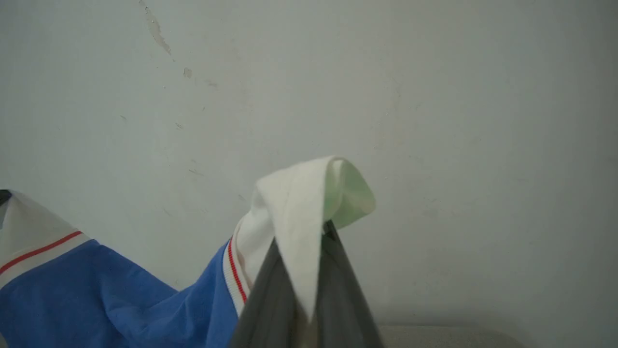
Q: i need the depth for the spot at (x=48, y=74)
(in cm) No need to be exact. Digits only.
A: 47
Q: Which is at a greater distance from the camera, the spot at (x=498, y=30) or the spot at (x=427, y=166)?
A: spot at (x=427, y=166)
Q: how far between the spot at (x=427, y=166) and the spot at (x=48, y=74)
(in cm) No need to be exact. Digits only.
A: 75
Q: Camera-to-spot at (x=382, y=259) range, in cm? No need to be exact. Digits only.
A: 47
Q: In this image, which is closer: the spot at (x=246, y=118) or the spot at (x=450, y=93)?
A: spot at (x=450, y=93)
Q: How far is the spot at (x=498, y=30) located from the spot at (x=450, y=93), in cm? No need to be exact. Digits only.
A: 9
